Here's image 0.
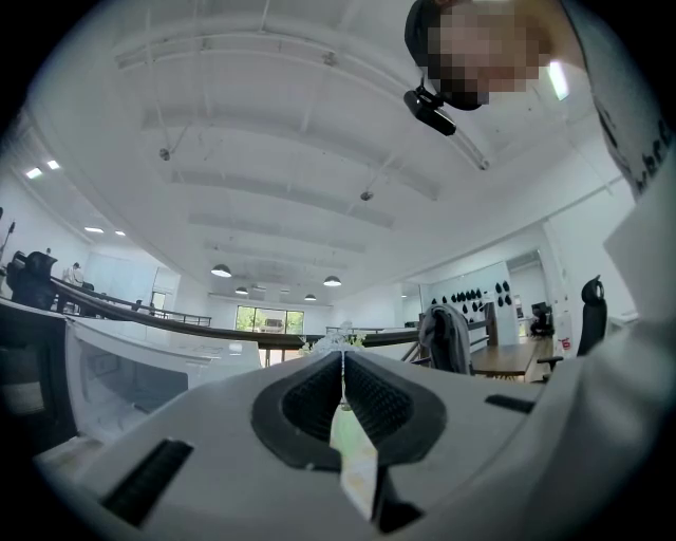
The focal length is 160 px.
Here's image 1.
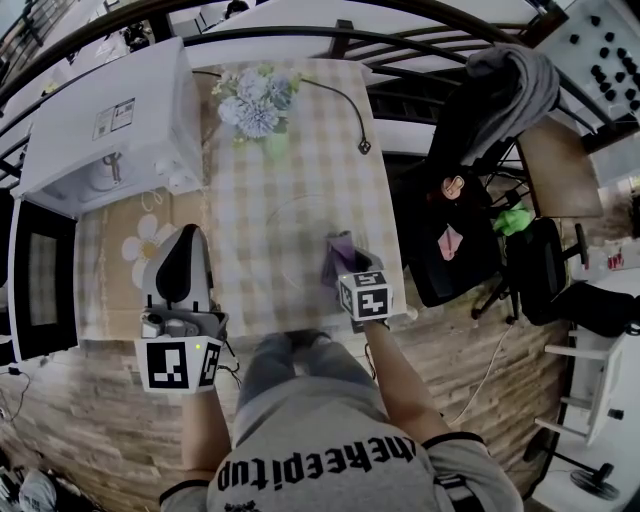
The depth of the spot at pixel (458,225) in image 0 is 8.8 ft.
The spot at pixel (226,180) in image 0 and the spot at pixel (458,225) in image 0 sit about 15.9 ft from each other.
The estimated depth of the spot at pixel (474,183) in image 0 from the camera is 7.6 ft.
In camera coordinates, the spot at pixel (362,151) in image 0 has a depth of 7.3 ft.
